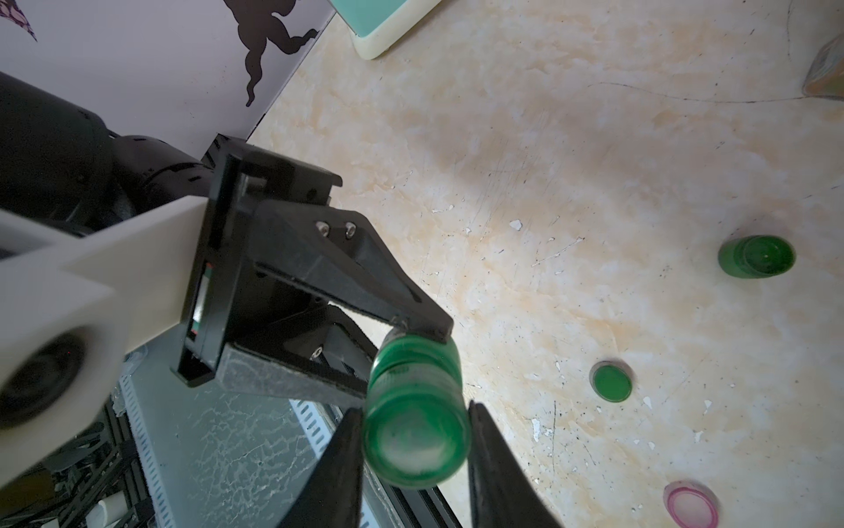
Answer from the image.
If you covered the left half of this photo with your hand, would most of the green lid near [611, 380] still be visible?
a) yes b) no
a

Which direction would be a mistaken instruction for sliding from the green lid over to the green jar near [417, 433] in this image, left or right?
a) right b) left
a

